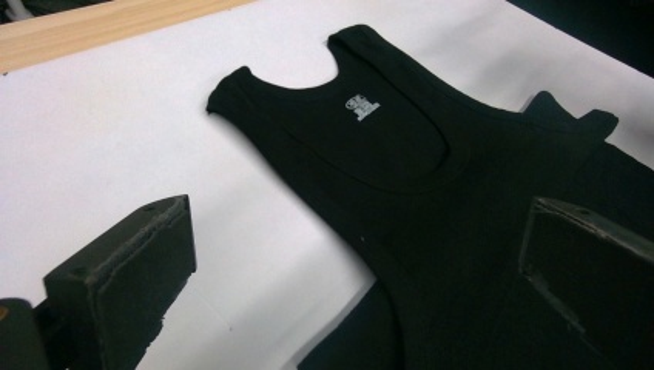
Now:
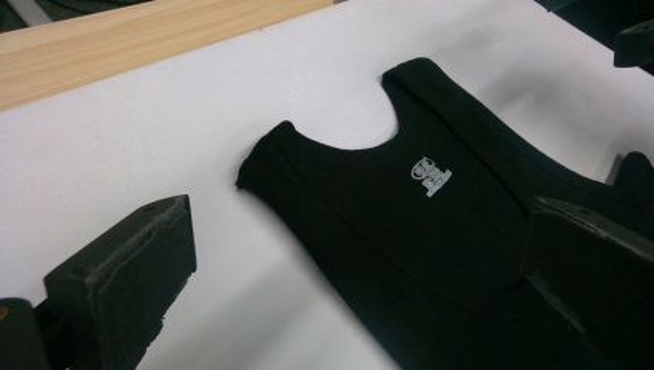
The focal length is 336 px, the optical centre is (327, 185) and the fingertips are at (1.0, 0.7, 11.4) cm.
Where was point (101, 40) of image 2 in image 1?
[102, 23]
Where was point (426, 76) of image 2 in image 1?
[364, 38]
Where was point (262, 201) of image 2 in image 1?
[229, 121]
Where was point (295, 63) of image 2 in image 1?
[256, 31]
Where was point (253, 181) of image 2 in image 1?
[221, 107]
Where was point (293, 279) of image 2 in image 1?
[256, 179]
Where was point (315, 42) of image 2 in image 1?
[273, 16]
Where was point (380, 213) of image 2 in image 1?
[318, 130]
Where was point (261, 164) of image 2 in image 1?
[226, 97]
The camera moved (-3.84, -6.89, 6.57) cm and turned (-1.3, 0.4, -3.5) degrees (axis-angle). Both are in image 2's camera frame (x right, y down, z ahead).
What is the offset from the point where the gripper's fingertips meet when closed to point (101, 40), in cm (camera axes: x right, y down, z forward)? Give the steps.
In image 1: (102, 23)
Lens distortion: small
Corrected for the turn = (102, 23) rotated by (1.3, -0.4, 3.5) degrees = (107, -1)
Parallax in y = -1 − 40 = -41 px
Pixels from centre = -1 − 185 = -186 px
Depth = (focal length × move down − pixels from centre × move ahead) / parallax = (336 × (-6.89) − (-186) × 6.57) / (-41) = (-2315.04 − (-1222.02)) / (-41) = -1093.02 / (-41) = 26.7 cm
Right of the camera ≈ -18.2 cm
Down from the camera ≈ -11.7 cm
Offset = (right, down, depth) − fingertips = (-18.2, -11.7, 26.7) − (1.0, 0.7, 11.4) = (-19.2, -12.4, 15.3) cm
Would closing now pinch that exact spot? no
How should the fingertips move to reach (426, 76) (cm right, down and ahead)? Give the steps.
In image 1: (364, 38)
Lens distortion: small
Corrected for the turn = (364, 38) rotated by (1.3, -0.4, 3.5) degrees = (371, 31)
Parallax in x = 371 − 426 = -55 px
Pixels from centre = 371 − 327 = 44 px
Depth = (focal length × move right − pixels from centre × move ahead) / parallax = (336 × (-3.84) − 44 × 6.57) / (-55) = (-1290.24 − 289.08) / (-55) = -1579.32 / (-55) = 28.7 cm
Right of the camera = (x − centre x) × depth / focal length = (426 − 327) × 28.7 / 336 = 8.5 cm
Down from the camera = (y − centre y) × depth / focal length = (76 − 185) × 28.7 / 336 = -9.3 cm
Offset = (right, down, depth) − fingertips = (8.5, -9.3, 28.7) − (1.0, 0.7, 11.4) = (7.5, -10.0, 17.3) cm
Would closing now pinch that exact spot? no
